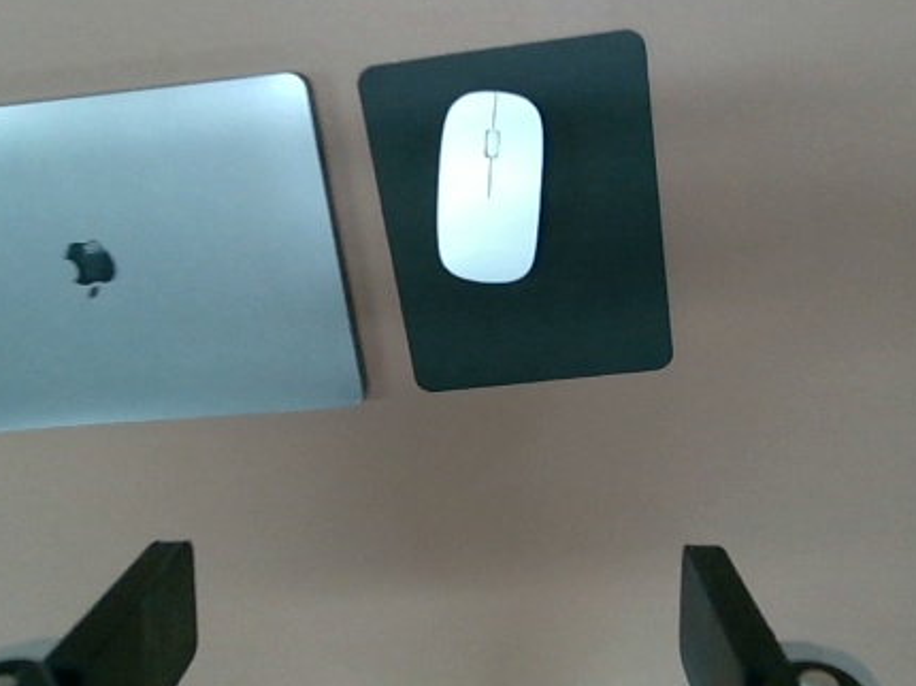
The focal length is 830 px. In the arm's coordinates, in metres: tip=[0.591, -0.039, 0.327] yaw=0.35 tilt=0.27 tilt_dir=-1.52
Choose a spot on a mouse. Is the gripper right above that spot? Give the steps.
Mouse: at (493, 126)
Going straight down, the gripper lands at: (518, 168)
Error right in the picture ≈ -0.014 m
Error up in the picture ≈ 0.022 m
Picture right, in the arm's axes = (cos(yaw), sin(yaw)) = (cos(0.35), sin(0.35)) = (0.939, 0.343)
Picture up, in the arm's axes = (-sin(yaw), cos(yaw)) = (-0.343, 0.939)
Move = error right × picture right + error up × picture up = -0.014 × (0.939, 0.343) + 0.022 × (-0.343, 0.939) = (-0.021, 0.016) m
Goal = tip + move = (0.591, -0.039) + (-0.021, 0.016) = (0.570, -0.023) m
Length of the move = √((-0.021)² + 0.016²) = 0.026 m
Lined up (within 0.02 m)? 0.026 ≥ 0.02, so no
